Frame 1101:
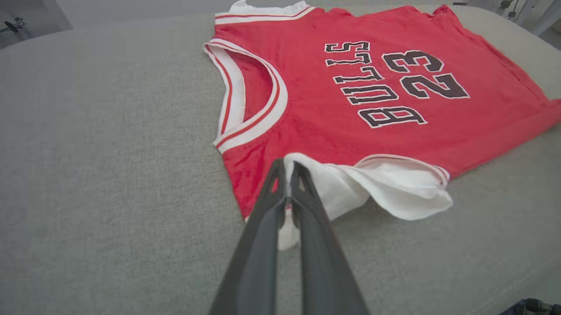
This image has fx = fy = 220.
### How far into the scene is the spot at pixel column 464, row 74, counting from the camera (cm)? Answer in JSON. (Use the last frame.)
{"result_cm": 28.5}

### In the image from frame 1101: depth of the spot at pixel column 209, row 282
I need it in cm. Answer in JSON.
{"result_cm": 14.5}

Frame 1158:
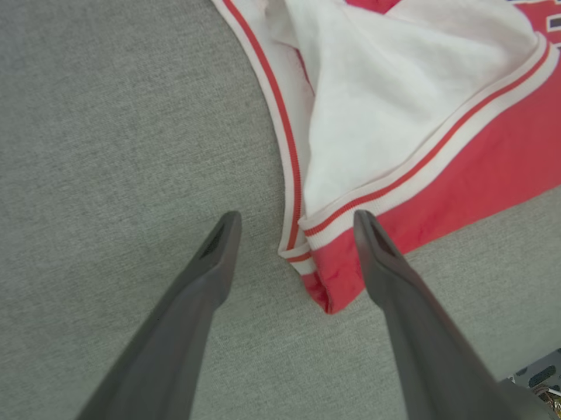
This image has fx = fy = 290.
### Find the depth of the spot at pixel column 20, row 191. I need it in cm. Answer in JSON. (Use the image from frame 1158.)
{"result_cm": 13.4}

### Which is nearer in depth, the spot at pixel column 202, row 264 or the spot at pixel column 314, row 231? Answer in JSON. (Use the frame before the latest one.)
{"result": "spot at pixel column 314, row 231"}

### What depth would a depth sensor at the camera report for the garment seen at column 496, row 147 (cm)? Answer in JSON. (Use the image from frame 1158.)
{"result_cm": 15.6}

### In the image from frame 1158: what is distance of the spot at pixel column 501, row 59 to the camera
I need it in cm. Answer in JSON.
{"result_cm": 13.5}

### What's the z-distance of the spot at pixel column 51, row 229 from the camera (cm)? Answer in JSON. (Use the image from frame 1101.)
{"result_cm": 14.9}

